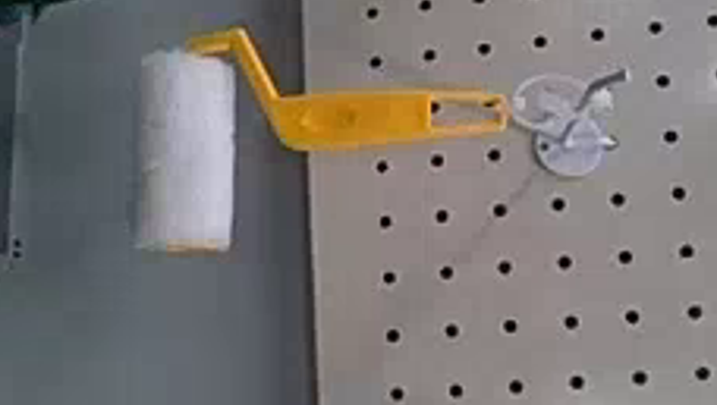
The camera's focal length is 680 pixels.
Question: Is pixel 33,384 in front of pixel 699,274, as seen from the camera?
A) No B) Yes
Answer: A) No

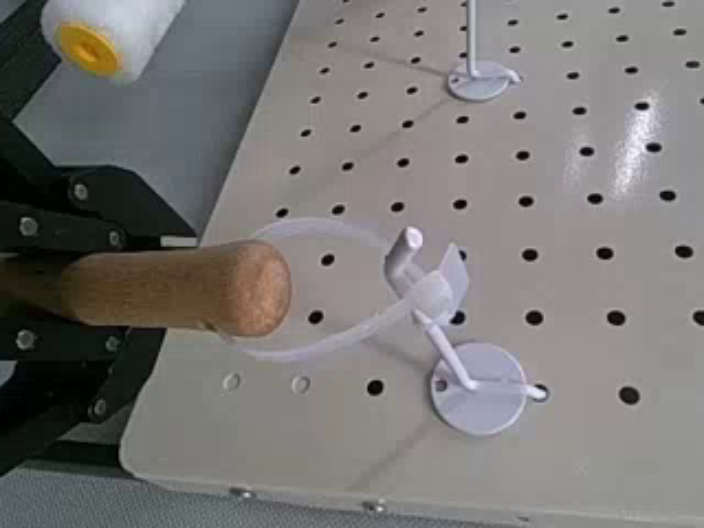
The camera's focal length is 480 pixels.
Question: Is pixel 342,86 in front of pixel 124,502, as seen from the camera?
A) No B) Yes
Answer: A) No

